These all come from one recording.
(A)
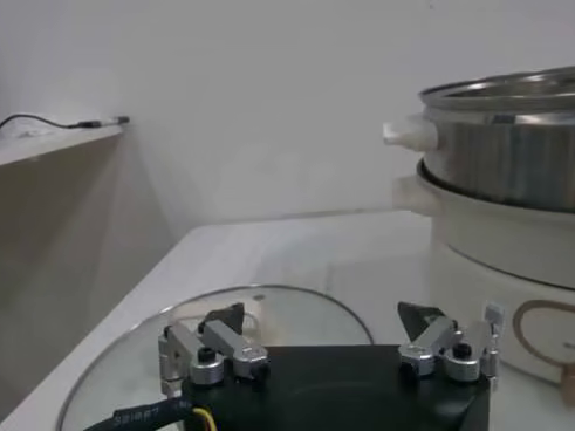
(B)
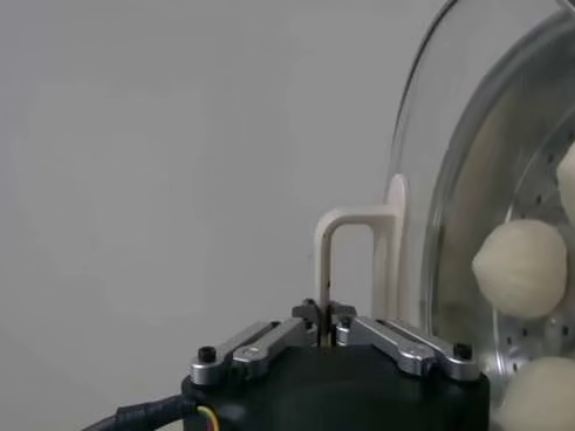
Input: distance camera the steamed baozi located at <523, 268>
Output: 266 millimetres
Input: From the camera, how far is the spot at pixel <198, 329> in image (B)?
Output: 569 millimetres
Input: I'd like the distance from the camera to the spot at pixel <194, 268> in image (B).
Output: 551 millimetres
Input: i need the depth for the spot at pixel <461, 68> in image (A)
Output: 608 millimetres
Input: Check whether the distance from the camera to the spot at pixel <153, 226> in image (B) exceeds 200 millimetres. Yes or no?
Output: Yes
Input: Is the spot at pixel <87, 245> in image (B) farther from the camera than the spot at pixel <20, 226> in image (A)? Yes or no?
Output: No
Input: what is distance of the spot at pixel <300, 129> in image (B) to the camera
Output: 517 millimetres
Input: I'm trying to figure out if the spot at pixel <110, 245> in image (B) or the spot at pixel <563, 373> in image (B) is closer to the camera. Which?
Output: The spot at pixel <563, 373> in image (B)
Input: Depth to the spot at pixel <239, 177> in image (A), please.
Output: 730 millimetres
